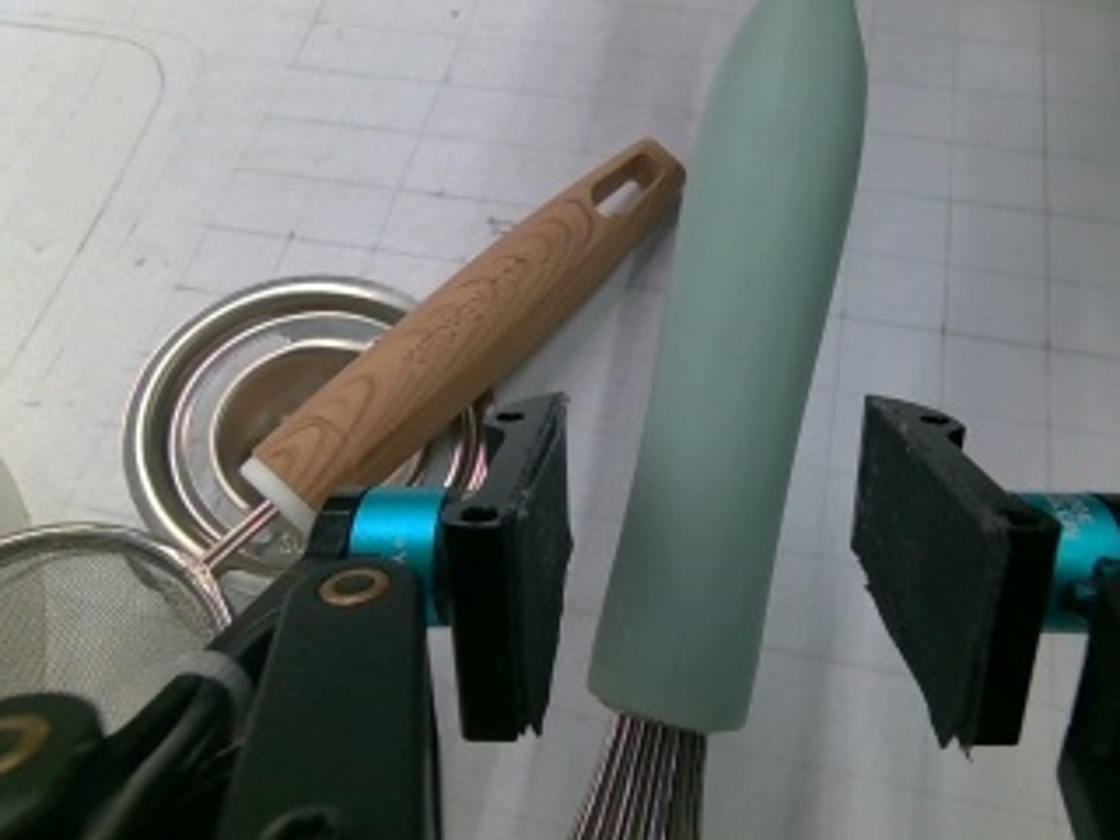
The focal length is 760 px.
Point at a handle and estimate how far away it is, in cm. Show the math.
Pixel: (740, 383)
Edge pixels: (660, 343), (811, 374)
Size in the image = sqrt((811 - 660)**2 + (374 - 343)**2) = 154 px
True size ~ 1.9 cm
Distance = focal length * true size / size in the image = 760 * 1.9 / 154 = 9.4 cm
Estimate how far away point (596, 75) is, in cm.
21.5
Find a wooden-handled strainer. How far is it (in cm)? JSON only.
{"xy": [477, 316], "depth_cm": 15.8}
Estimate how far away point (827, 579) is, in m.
0.15
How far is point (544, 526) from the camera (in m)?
0.09
